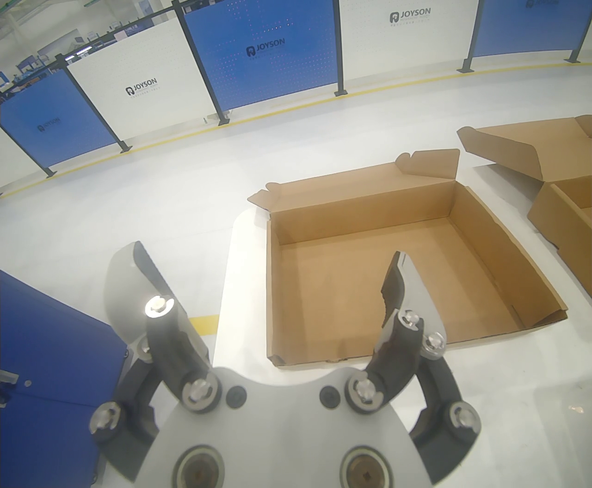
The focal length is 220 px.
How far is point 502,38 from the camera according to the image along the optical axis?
7.191 feet

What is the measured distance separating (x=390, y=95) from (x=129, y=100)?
330.1cm

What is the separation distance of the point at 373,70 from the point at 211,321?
324.2cm

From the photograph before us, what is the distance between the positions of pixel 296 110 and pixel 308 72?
1.428 feet

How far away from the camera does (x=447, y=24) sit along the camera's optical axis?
2.155 m

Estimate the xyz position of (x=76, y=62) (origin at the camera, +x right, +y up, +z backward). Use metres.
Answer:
(-2.518, 2.155, -2.339)

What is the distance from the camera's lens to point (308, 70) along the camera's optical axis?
258.5 cm

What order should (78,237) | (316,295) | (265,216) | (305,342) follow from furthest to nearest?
(78,237) > (265,216) > (316,295) > (305,342)

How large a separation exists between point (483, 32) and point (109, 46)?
13.934 feet

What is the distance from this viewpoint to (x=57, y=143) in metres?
3.099

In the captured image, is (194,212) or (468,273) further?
(194,212)

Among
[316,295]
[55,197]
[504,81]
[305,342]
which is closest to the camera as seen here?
[305,342]

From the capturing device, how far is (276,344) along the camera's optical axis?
254 millimetres

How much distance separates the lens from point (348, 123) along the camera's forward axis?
89.37 inches

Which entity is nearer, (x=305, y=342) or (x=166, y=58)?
(x=305, y=342)

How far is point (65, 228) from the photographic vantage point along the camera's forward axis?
86.42 inches

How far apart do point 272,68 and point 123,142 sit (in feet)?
8.038

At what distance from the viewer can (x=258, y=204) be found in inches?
15.92

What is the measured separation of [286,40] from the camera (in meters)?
2.314

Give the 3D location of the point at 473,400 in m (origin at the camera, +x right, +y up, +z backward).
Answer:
(0.201, -0.170, -0.221)

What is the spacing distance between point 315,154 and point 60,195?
134.73 inches

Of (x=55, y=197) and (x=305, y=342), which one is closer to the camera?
(x=305, y=342)

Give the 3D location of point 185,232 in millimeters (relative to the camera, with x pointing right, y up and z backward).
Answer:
(-802, 84, -1731)
